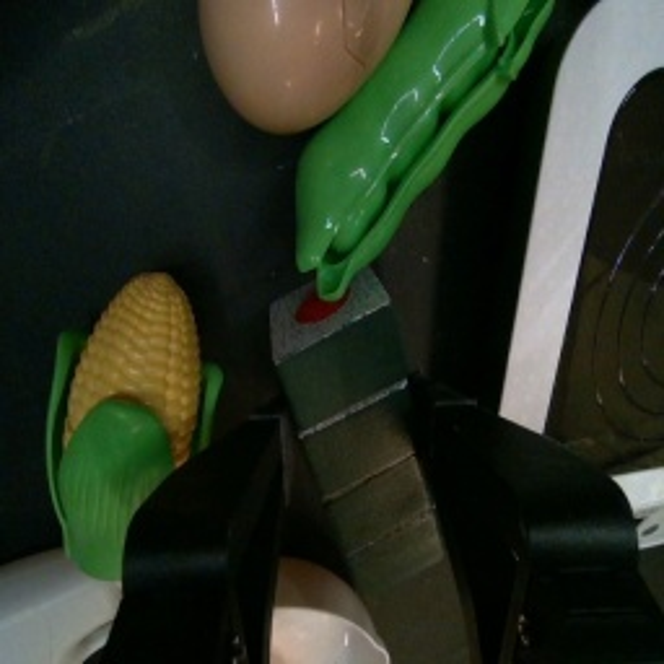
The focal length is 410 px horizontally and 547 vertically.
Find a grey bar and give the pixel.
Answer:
[361, 442]

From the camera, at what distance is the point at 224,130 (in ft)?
0.40

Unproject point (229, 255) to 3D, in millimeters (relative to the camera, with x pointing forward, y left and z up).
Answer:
(133, 34, 20)

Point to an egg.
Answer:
(302, 47)

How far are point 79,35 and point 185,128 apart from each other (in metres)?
0.03

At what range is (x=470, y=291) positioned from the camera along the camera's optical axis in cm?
15.3

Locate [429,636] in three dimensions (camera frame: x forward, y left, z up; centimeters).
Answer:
(22.1, -5.3, -12.4)

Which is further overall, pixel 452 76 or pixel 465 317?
pixel 465 317

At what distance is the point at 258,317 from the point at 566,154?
0.10m

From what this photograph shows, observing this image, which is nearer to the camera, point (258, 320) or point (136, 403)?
point (136, 403)

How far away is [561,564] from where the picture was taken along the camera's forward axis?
71 mm

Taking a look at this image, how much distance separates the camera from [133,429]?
0.357 ft

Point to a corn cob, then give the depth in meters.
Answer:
(130, 377), 0.112 meters

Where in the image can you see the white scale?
[610, 260]

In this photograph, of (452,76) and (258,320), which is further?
(258,320)

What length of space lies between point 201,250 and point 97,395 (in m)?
0.04

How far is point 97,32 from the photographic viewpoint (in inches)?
4.23

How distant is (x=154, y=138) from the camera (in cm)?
11.8

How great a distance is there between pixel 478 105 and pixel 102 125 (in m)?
0.10

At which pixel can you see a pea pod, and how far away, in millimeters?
(416, 118), 105 millimeters

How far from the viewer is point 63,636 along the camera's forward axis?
0.14 meters

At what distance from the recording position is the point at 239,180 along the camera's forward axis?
0.13 m
